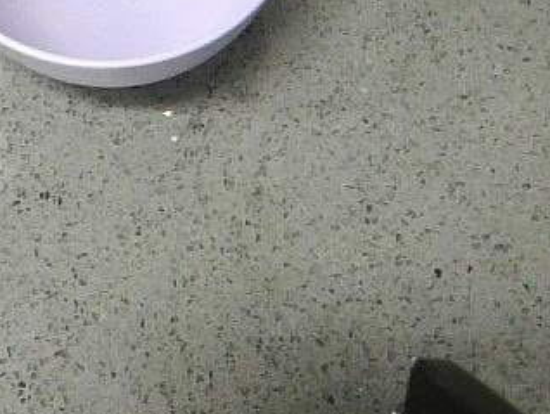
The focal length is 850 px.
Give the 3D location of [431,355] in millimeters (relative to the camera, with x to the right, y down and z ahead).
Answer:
(54, 52, 308)

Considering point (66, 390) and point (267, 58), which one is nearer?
point (66, 390)

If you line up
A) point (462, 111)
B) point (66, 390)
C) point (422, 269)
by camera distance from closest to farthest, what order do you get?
point (66, 390)
point (422, 269)
point (462, 111)

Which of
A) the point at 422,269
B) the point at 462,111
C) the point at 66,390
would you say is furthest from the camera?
the point at 462,111

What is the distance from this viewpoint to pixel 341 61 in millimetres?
341

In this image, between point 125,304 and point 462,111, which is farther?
point 462,111

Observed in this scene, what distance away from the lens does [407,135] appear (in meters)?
0.334

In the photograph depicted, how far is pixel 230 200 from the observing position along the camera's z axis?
0.318m

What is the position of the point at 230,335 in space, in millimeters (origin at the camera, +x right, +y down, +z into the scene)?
(-16, 45, 302)

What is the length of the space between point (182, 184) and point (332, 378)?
0.289 feet

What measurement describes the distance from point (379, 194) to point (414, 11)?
0.081m

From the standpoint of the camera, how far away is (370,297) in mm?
312

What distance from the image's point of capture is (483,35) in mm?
352

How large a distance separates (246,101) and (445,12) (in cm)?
9.0

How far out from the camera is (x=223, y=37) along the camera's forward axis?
0.278 meters

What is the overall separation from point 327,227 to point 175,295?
0.061 meters

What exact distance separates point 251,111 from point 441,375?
0.741ft

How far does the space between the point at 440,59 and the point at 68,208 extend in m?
0.156

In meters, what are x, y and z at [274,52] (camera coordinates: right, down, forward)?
(-0.001, -0.061, 0.339)

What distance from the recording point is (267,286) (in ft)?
1.015

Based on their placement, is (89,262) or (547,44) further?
(547,44)

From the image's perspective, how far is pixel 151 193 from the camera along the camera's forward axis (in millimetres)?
315

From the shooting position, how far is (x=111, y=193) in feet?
1.027
